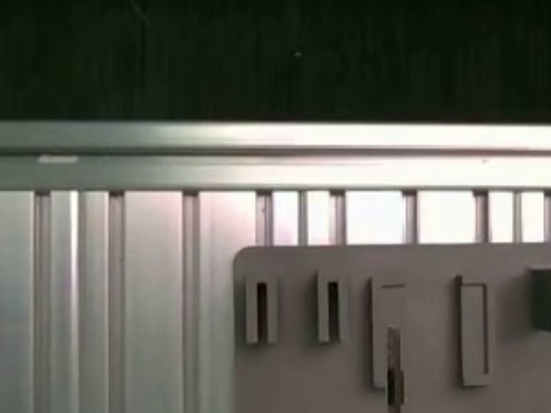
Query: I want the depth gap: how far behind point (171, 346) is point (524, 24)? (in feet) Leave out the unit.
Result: 2.7
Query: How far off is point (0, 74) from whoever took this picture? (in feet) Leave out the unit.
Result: 4.1
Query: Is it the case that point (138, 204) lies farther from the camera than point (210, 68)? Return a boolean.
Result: false
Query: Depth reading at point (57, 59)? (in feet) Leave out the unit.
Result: 4.1
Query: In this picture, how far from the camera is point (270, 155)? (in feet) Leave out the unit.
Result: 1.3
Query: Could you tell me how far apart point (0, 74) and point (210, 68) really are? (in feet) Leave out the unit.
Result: 1.1
